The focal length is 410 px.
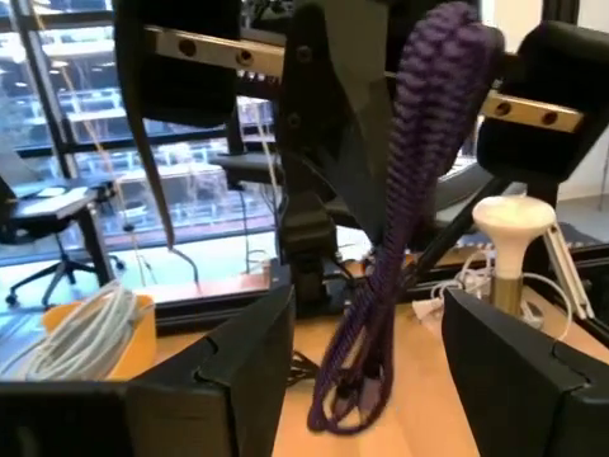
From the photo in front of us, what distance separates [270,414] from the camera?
0.269 ft

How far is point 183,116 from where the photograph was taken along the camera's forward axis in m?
0.168

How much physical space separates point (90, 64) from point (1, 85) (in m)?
0.595

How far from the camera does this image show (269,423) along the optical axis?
0.267ft

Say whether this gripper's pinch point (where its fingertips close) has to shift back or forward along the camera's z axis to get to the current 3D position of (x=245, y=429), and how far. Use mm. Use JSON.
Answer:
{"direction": "back", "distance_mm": 41}

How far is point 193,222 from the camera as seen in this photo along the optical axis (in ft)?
10.751

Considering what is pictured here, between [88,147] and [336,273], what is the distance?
297.6 cm

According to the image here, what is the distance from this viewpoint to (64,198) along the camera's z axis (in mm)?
1831

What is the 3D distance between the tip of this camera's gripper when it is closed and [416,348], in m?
0.454

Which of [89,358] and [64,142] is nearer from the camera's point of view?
[89,358]

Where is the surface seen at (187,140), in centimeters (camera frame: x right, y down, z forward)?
(-86.4, -65.4, 310.8)

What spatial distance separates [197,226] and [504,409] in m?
3.299

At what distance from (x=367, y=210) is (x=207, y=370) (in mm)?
69

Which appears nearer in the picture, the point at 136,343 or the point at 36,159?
the point at 136,343

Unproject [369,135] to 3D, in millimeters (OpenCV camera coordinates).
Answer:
(19, -27, 118)

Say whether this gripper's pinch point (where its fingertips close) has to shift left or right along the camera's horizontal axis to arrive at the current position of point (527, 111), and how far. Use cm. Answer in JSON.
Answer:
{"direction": "right", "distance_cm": 7.2}

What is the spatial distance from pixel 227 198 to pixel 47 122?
4.392 feet

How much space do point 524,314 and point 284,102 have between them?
51.3cm

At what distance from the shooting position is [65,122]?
9.881ft

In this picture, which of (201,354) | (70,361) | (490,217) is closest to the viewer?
(201,354)

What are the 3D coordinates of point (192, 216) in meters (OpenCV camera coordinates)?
(-0.869, -0.093, 3.264)

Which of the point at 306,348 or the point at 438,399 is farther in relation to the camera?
the point at 306,348

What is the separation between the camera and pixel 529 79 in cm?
15.7

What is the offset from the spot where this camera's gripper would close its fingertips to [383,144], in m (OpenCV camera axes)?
(0.006, -0.044, 0.009)

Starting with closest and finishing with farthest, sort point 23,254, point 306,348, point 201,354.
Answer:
point 201,354
point 306,348
point 23,254

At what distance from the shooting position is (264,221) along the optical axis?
335.3cm

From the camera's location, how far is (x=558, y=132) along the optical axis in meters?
0.165
